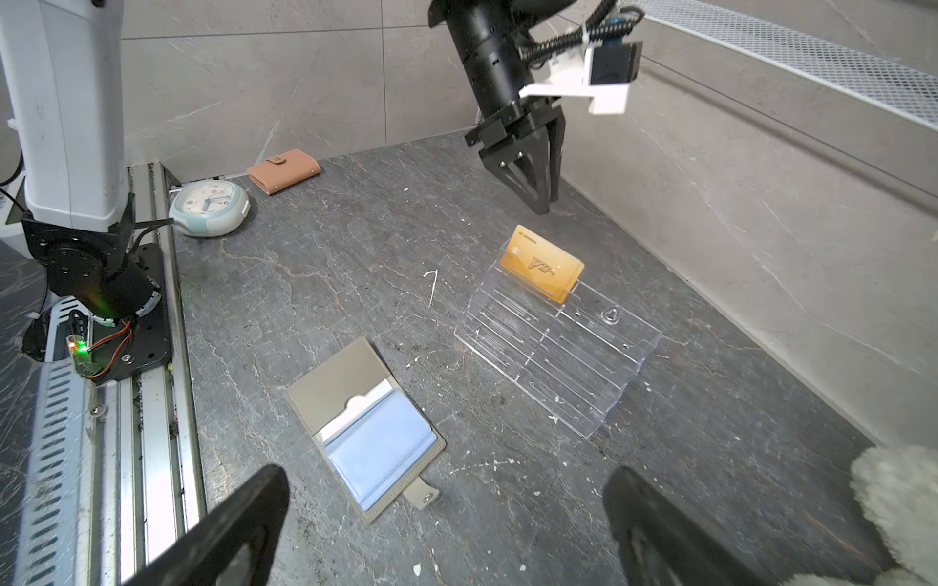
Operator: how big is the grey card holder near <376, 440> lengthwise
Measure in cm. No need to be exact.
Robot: 18 cm
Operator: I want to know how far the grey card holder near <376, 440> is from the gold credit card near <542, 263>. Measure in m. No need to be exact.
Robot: 0.27 m
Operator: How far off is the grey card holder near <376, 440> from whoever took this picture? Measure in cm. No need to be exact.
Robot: 35 cm
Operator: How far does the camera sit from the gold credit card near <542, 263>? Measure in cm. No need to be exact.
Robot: 41 cm
